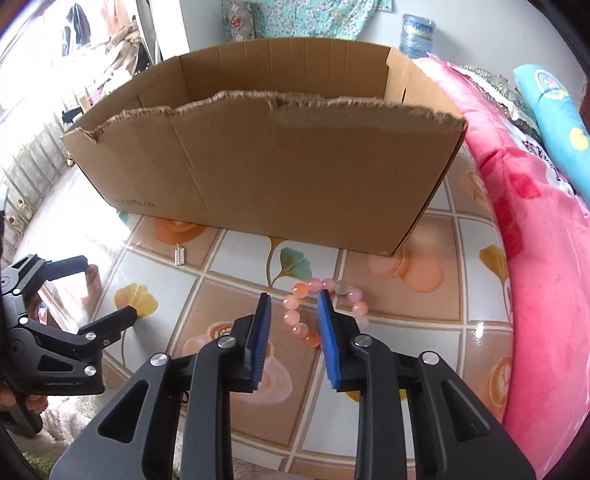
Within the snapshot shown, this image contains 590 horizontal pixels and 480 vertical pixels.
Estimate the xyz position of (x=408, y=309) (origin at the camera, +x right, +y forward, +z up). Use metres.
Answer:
(0.080, 0.138, -0.045)

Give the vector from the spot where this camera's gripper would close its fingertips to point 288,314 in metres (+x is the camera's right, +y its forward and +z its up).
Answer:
(-0.004, 0.012, -0.009)

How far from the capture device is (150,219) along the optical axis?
0.635ft

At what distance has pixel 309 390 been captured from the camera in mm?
117

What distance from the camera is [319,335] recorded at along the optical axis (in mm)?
135

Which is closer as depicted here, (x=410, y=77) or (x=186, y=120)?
(x=186, y=120)

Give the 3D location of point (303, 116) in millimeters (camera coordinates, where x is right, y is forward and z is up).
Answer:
(4, 82, 52)

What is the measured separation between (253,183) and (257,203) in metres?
0.018

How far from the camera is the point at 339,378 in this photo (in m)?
0.068

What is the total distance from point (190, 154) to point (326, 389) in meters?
0.161

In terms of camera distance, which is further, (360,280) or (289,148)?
(360,280)

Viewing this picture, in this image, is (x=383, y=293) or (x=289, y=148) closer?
(x=289, y=148)

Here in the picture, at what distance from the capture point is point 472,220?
0.161 metres

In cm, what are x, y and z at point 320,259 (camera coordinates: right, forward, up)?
(2.0, 16.4, -1.1)

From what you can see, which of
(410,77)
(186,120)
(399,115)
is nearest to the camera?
(399,115)

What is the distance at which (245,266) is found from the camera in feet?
0.539

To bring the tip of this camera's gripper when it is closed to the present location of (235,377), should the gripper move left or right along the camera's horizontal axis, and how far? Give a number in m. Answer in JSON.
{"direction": "left", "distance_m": 0.020}

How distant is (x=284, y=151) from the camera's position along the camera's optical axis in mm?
101

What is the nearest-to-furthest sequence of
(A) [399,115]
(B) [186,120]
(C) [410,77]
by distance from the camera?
(A) [399,115] → (B) [186,120] → (C) [410,77]

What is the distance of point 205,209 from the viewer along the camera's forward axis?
0.531ft

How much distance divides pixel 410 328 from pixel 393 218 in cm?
7.5

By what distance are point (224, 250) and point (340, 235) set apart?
0.291 feet

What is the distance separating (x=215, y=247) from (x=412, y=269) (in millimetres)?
154

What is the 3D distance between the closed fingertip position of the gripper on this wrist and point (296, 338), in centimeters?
2.4

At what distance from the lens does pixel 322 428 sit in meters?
0.103

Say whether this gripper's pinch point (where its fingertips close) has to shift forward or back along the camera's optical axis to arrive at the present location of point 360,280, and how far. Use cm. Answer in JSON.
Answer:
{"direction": "forward", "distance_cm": 2.4}

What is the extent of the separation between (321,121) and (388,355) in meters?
0.095
